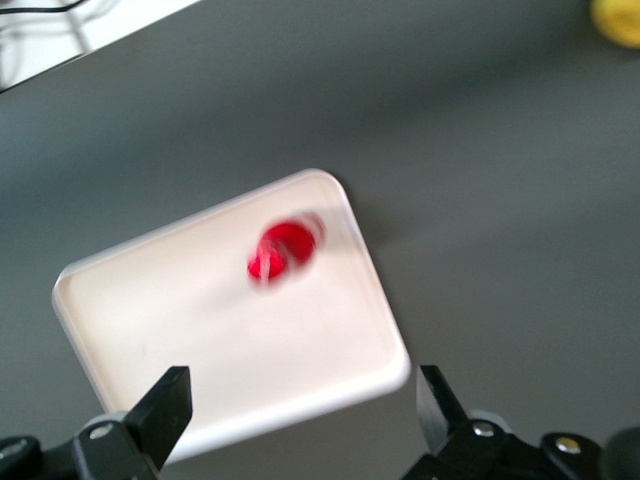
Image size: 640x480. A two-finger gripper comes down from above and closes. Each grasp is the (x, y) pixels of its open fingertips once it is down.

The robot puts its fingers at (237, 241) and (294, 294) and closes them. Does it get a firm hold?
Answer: Yes

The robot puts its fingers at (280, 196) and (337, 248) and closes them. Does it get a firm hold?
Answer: No

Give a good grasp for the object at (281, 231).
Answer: [[276, 296], [284, 214]]

